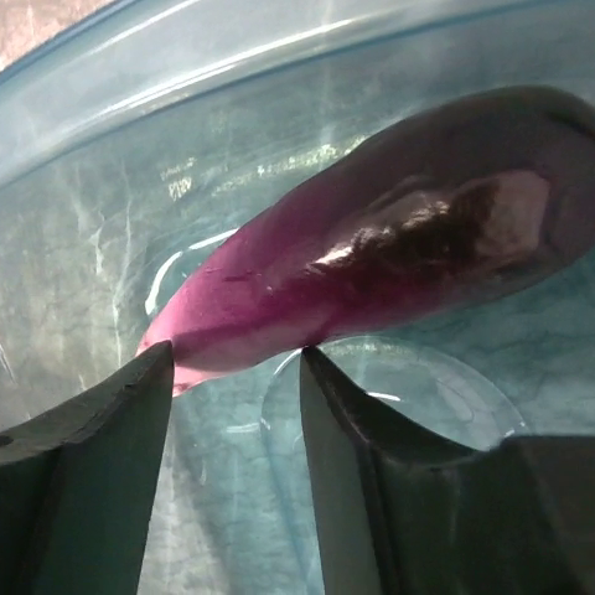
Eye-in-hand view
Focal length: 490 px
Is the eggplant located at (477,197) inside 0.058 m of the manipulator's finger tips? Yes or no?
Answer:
No.
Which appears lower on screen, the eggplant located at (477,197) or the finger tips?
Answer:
The finger tips.
